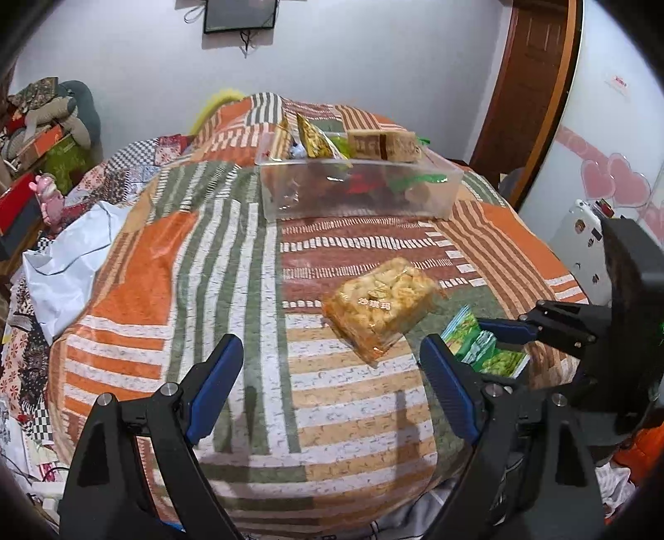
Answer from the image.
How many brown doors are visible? One
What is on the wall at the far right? It is a pink decoration with heart shapes.
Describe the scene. A bed with a patterned cover in orange, green, brown and white stands in a room with pale walls. Snack packets lie on it near a clear plastic bin holding more packets. Black gripper fingers with blue pads reach in from the bottom of the view.
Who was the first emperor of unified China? Qin Shi Huang was the first emperor of unified China.
Looking at this photo, what's the depth of the striped quilt located at (166, 258) (centimetres)? Leave out the unit. 21.8
